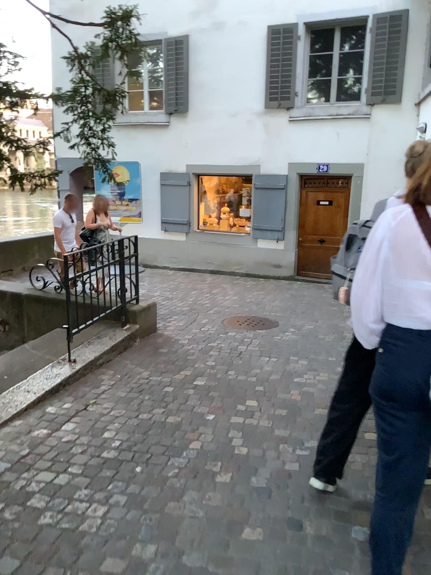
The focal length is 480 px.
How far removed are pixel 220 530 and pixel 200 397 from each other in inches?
60.0

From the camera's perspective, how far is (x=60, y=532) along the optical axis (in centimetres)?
213

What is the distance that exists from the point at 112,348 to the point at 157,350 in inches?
17.7

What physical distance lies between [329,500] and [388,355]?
3.96 ft

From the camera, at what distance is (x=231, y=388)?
3.82 metres

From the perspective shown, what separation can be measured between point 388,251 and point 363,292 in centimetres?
16

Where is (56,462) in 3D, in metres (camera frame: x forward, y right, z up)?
(2.72, -0.90, -1.03)

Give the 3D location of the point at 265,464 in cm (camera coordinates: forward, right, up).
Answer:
(269, 28, -103)

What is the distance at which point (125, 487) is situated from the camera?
2.49 meters

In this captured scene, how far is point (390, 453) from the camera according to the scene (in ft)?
5.20

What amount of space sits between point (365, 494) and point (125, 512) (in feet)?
3.96

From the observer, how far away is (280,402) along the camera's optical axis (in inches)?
140

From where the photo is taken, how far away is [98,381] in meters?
3.96

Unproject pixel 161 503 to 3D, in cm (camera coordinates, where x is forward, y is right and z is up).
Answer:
(235, -26, -109)

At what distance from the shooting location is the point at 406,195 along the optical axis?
149 centimetres

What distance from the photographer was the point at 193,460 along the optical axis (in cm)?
274

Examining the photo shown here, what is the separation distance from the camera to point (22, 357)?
4.28 metres
